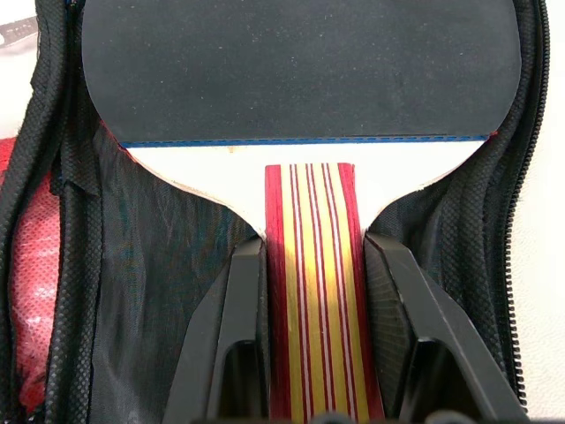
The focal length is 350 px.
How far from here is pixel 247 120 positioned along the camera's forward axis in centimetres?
10.7

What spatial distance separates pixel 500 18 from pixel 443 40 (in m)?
0.023

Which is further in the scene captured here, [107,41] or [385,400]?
[107,41]

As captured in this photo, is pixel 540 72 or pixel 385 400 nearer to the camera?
pixel 385 400

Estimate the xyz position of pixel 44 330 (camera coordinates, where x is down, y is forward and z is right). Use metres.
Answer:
(0.036, 0.100, -0.065)

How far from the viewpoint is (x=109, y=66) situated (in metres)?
0.113

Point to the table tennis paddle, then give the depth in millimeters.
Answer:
(301, 61), 112 millimeters

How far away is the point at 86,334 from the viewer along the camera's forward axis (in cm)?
10.1

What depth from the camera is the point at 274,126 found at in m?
0.107

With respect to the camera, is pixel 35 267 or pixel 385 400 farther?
pixel 35 267

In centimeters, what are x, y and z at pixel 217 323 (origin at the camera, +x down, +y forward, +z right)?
(2.1, 6.4, -1.0)

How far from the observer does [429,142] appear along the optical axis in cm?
10.5

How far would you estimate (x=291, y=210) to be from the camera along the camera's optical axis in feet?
0.305

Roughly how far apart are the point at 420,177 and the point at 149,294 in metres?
0.087

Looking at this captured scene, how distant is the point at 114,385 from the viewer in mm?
96

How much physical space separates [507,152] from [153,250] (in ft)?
0.410

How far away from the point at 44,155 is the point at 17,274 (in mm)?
41

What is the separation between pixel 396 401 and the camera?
66mm
